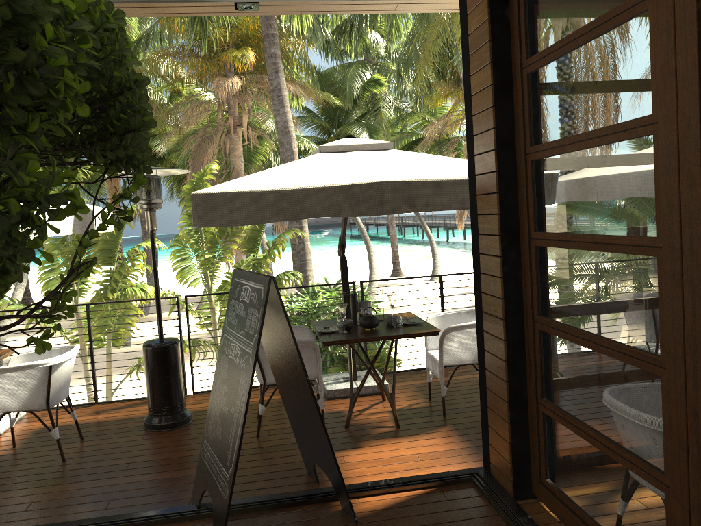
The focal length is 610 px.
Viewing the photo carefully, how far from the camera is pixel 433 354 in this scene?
5137 mm

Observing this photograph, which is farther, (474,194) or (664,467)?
(474,194)

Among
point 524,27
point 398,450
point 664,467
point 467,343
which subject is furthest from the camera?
point 467,343

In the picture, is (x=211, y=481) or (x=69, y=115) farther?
(x=211, y=481)

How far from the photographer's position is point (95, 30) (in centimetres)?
101

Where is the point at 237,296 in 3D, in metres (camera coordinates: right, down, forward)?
(-0.67, 0.26, 3.57)

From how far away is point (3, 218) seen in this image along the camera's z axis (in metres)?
0.67

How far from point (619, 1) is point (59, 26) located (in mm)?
2300

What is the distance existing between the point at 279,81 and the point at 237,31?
7.52m

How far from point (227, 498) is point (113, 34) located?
2.58 m

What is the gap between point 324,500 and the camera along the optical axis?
3575mm

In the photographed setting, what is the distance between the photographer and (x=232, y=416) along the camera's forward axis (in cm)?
322

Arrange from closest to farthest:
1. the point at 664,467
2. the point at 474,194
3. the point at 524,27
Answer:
1. the point at 664,467
2. the point at 524,27
3. the point at 474,194

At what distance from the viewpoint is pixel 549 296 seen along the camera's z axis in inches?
123

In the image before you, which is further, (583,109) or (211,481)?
(211,481)

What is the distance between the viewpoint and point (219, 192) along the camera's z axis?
3.71 meters

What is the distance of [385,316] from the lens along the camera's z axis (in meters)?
5.46

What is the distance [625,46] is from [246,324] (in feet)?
7.28

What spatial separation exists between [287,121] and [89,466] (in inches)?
341

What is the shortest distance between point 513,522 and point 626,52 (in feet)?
7.70

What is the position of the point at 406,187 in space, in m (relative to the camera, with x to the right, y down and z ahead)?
(0.36, -0.41, 3.88)

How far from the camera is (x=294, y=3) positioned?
145 inches

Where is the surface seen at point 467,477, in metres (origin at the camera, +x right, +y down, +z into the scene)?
(0.72, 1.39, 3.74)
